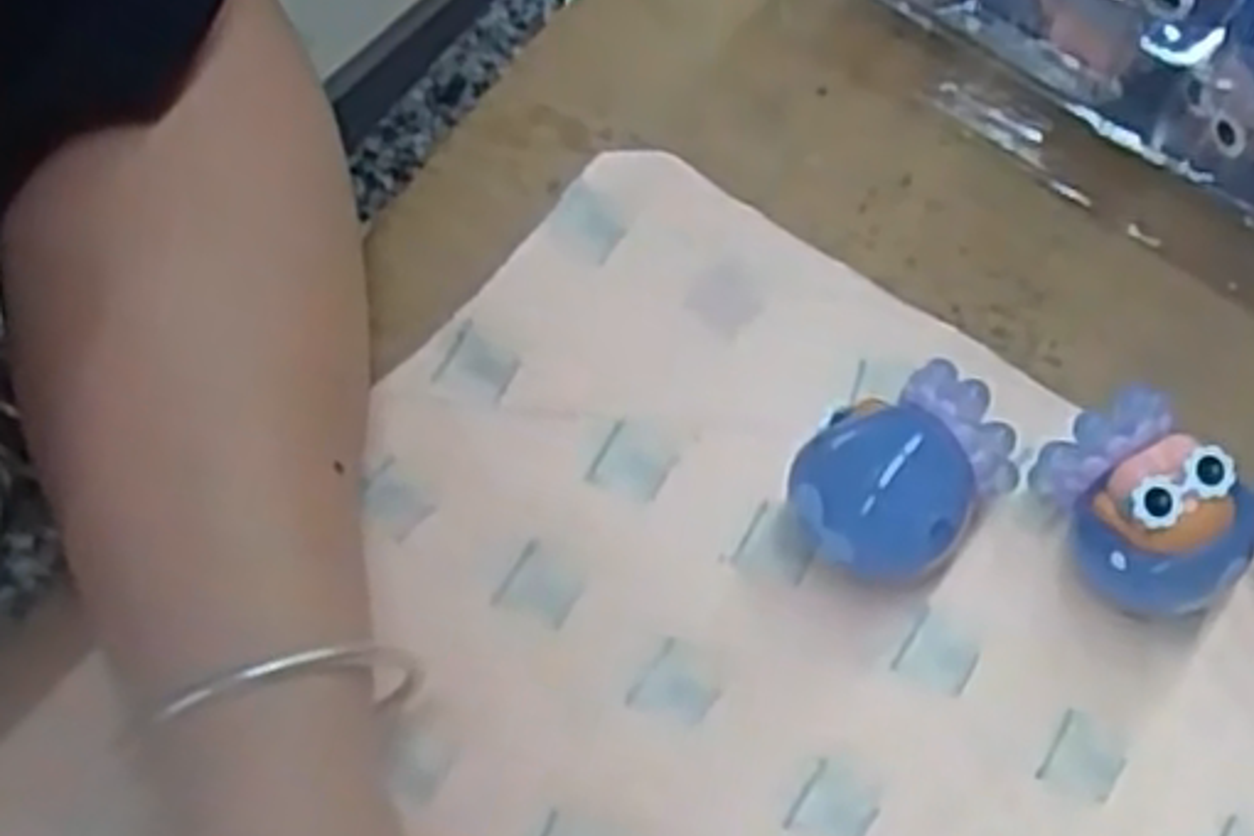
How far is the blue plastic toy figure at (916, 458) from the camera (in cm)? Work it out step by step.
Opposite edges: (815, 555), (986, 385)
Physical span ≈ 5.7 cm
Span in pixels = √((986 − 815)² + (555 − 385)²) = 241 px
Focal length ≈ 1530 px
Depth = focal length × physical span / span in pixels = 1530 × 5.7 / 241 = 36.2 cm
